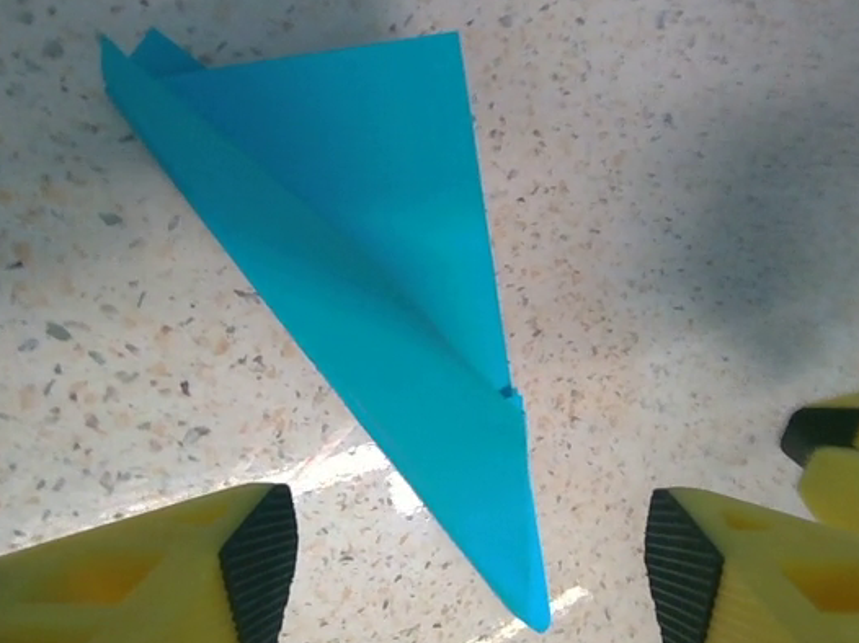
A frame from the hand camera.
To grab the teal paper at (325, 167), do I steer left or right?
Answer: left
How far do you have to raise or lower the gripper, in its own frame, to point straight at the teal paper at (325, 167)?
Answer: 3.0 cm up
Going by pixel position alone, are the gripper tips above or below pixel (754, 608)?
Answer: above
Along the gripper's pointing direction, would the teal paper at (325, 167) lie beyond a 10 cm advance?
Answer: no
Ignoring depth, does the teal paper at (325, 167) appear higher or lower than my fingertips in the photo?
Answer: higher
